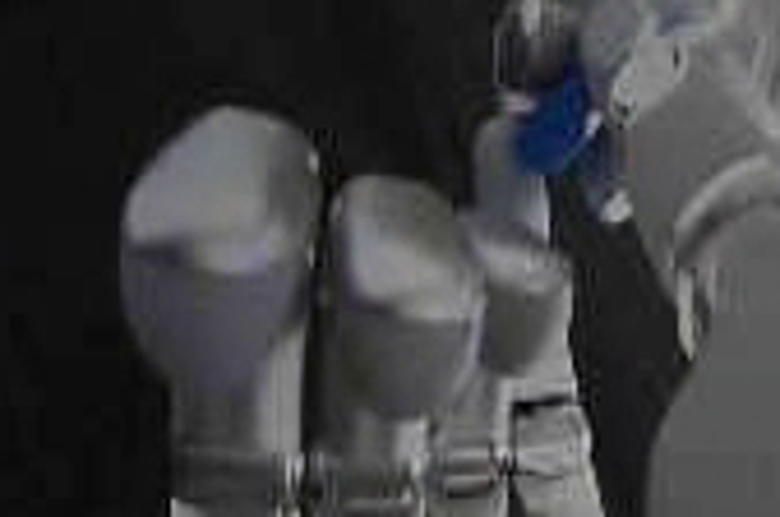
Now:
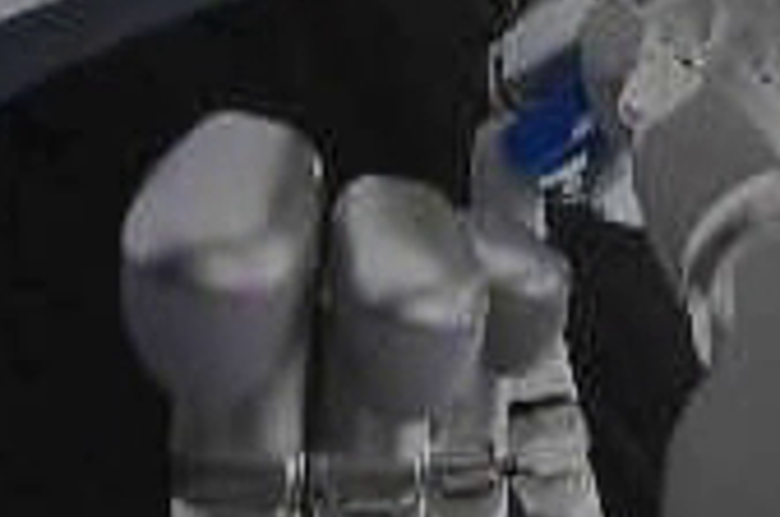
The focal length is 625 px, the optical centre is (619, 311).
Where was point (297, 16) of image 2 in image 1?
out of view
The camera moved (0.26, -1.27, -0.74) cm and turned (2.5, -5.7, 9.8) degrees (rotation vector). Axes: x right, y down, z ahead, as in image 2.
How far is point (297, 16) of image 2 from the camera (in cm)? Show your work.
Match in image 1: out of view, so can't triangulate
Estimated depth ≈ 84.2 cm
